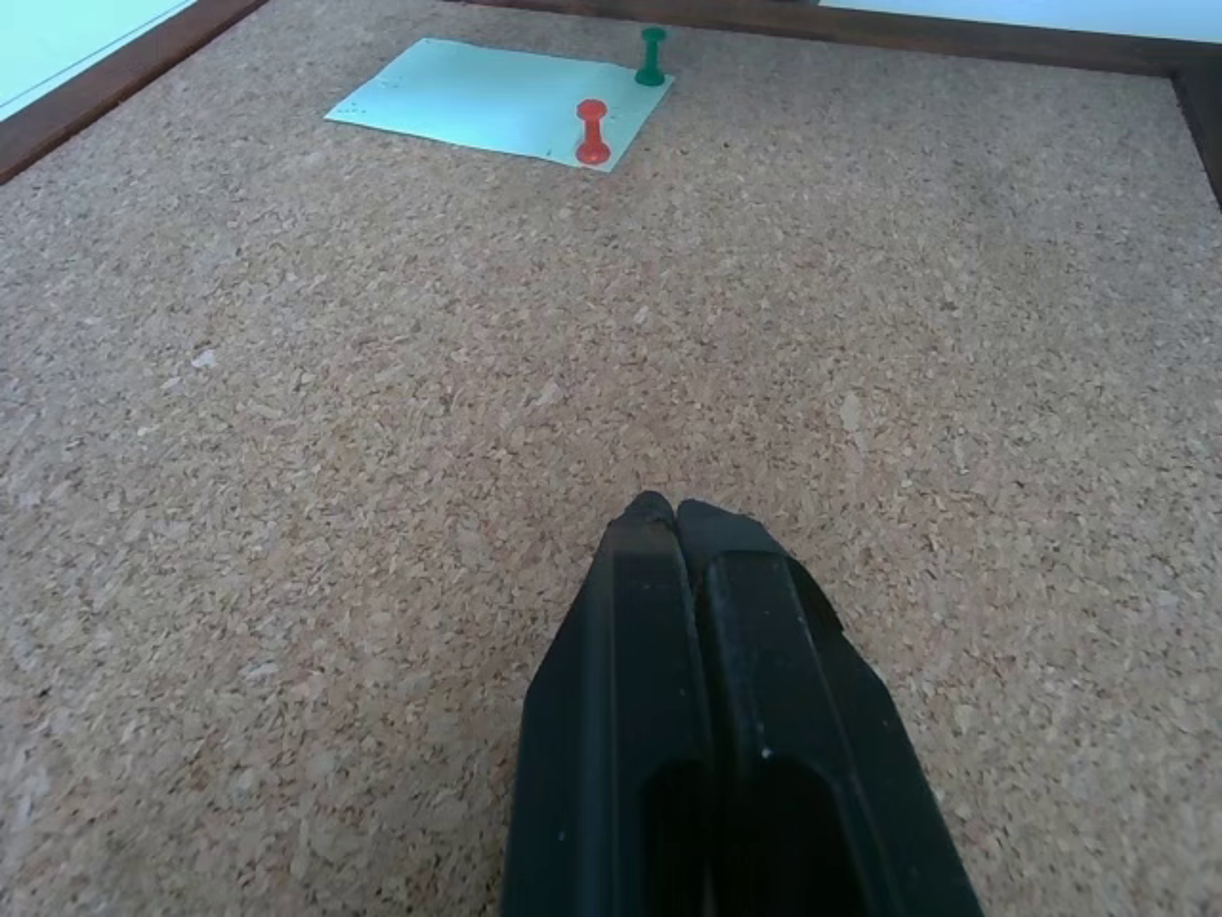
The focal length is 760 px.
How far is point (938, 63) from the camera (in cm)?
20.2
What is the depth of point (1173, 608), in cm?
10.1
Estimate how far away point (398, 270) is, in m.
0.147
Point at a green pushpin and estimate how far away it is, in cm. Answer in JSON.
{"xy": [653, 52], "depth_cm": 19.1}
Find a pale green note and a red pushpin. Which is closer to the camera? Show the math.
Pale green note: pixel (501, 107), depth ~ 18.8 cm
Red pushpin: pixel (590, 130), depth ~ 16.7 cm
Comparison: 16.7 < 18.8
Closer to the camera: red pushpin
